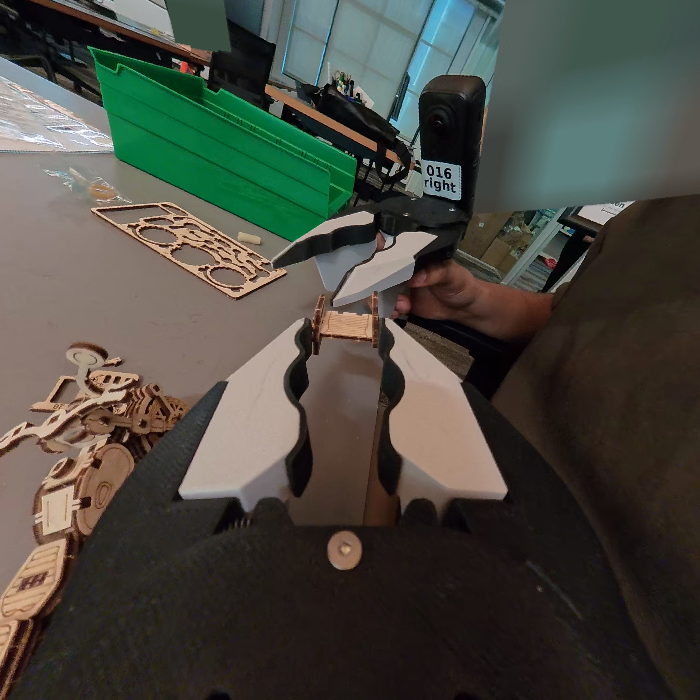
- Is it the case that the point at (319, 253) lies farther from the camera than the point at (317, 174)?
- No
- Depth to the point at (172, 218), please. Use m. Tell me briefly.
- 0.324 metres from the camera.
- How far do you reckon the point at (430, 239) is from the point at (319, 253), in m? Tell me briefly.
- Close to 0.085 metres.
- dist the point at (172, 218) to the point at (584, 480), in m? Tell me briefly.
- The distance is about 0.436 metres.
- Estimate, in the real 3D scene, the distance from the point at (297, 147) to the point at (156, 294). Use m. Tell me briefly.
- Straight line: 0.410 metres.
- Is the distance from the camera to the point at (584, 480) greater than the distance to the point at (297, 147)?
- No
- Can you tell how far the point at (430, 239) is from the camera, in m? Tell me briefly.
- 0.217 metres.
